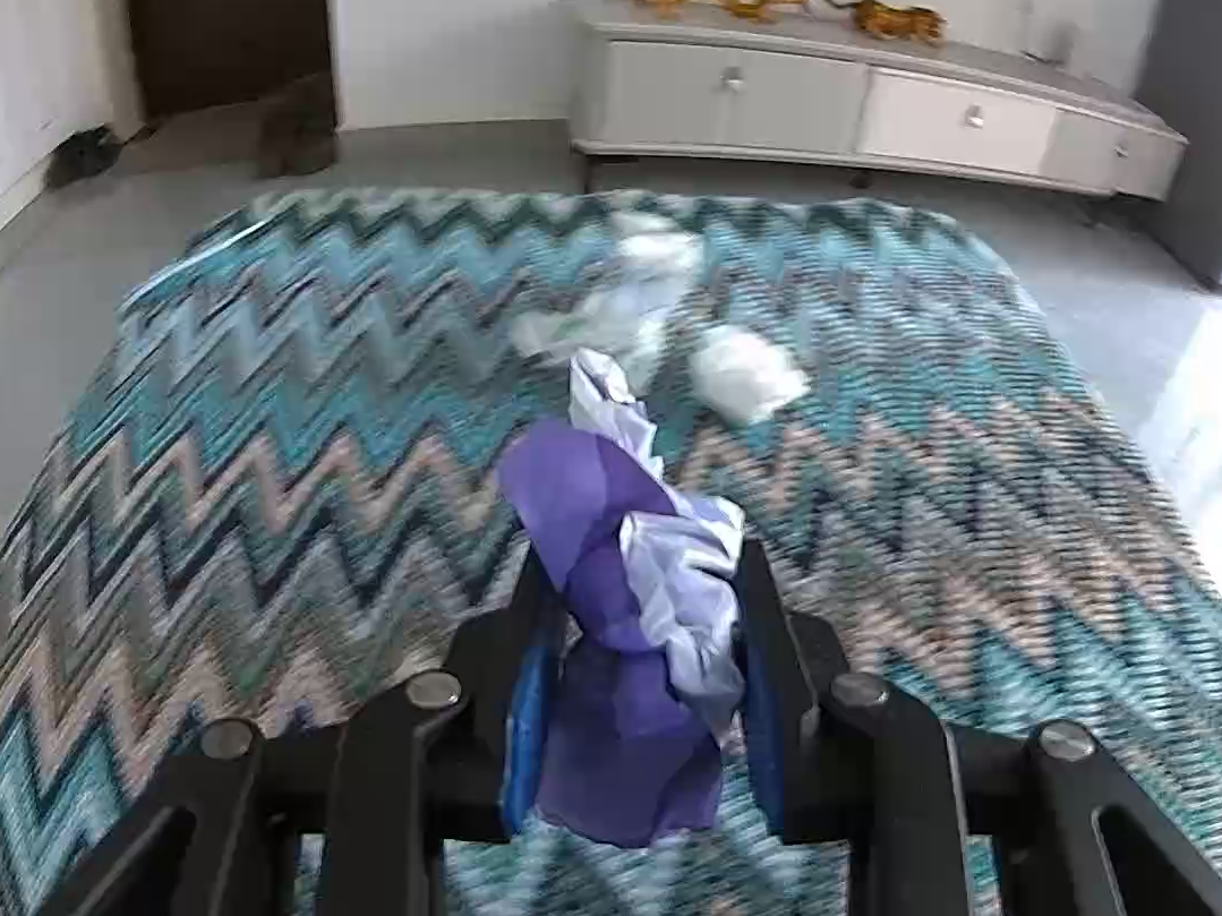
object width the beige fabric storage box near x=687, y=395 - Beige fabric storage box not visible.
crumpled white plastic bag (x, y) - x=613, y=306
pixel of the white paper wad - x=749, y=376
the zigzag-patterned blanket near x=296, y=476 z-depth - 275 mm.
